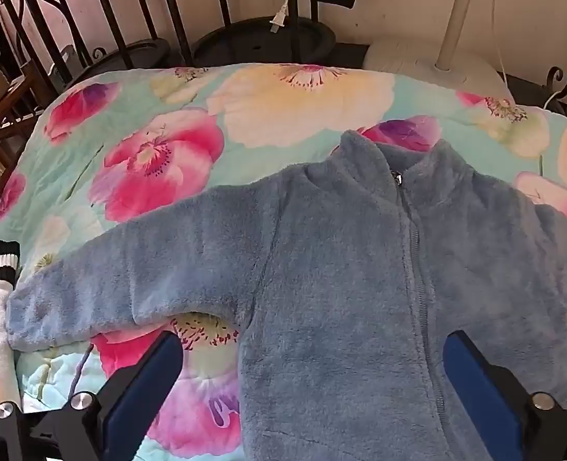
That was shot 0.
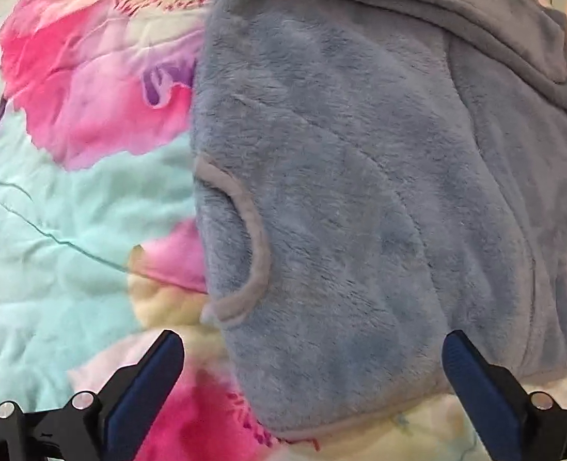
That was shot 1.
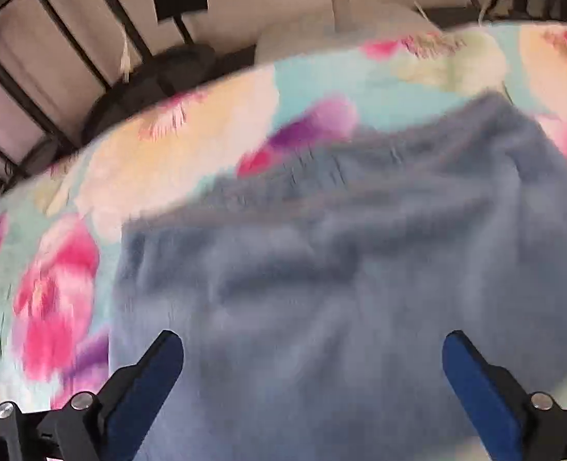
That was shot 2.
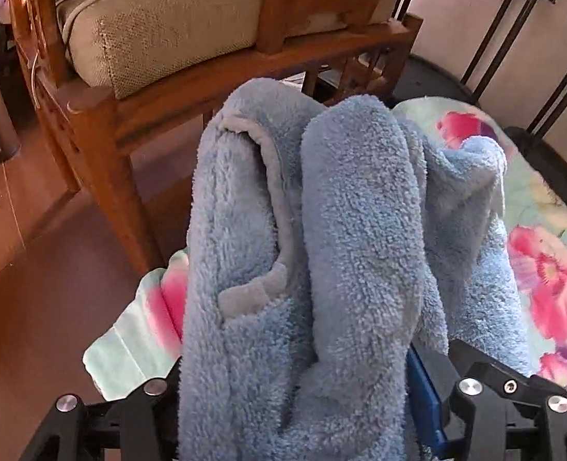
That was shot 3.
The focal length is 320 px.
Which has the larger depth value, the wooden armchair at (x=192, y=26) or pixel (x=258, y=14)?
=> pixel (x=258, y=14)
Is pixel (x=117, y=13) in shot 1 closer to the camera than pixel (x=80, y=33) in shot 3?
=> Yes
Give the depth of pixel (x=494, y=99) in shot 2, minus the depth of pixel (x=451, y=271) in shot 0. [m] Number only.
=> -0.091
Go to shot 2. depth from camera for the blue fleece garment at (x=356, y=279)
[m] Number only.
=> 0.182
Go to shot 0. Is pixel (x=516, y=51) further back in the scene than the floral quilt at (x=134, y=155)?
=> Yes
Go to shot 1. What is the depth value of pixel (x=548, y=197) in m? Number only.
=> 0.173
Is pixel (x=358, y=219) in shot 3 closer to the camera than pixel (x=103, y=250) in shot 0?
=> Yes
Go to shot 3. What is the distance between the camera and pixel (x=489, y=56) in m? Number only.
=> 0.703
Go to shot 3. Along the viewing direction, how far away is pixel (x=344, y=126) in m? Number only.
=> 0.103
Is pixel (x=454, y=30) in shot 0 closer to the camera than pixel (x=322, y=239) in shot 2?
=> No
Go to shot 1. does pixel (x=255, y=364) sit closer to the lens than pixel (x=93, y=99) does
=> Yes
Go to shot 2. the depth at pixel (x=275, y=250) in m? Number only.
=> 0.194
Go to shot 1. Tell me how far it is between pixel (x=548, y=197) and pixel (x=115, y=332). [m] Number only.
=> 0.284
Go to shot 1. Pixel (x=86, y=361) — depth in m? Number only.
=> 0.117
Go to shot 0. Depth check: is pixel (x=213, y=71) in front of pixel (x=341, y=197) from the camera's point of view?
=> No
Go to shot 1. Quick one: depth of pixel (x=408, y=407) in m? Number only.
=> 0.128
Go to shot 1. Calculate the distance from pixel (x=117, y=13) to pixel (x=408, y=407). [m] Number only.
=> 0.285
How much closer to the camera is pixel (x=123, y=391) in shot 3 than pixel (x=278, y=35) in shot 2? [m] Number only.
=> 0.381
